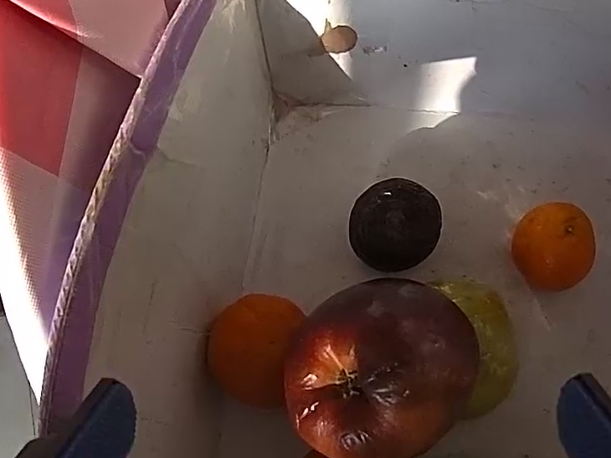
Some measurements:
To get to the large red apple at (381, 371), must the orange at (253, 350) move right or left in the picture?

right

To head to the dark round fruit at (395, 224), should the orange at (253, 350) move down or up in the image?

up

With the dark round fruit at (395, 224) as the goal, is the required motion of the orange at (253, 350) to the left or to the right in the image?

right

